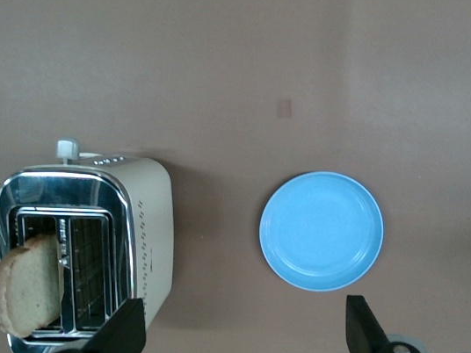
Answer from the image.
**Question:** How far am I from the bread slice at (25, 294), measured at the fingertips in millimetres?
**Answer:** Approx. 330 mm

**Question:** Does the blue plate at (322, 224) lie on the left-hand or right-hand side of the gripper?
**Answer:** Right

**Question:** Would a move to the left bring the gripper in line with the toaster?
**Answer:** Yes

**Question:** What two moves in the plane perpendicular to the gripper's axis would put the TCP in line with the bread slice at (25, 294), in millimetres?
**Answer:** Left: 254 mm / down: 84 mm

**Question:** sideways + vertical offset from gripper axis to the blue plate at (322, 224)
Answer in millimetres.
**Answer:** Right: 97 mm / down: 52 mm

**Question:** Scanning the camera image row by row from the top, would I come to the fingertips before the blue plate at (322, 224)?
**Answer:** No

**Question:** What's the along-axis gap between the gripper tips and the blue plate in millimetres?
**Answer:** Approx. 394 mm

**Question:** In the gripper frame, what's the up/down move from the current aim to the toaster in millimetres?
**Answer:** Up: 11 mm

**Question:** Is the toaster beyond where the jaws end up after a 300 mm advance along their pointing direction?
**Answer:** No

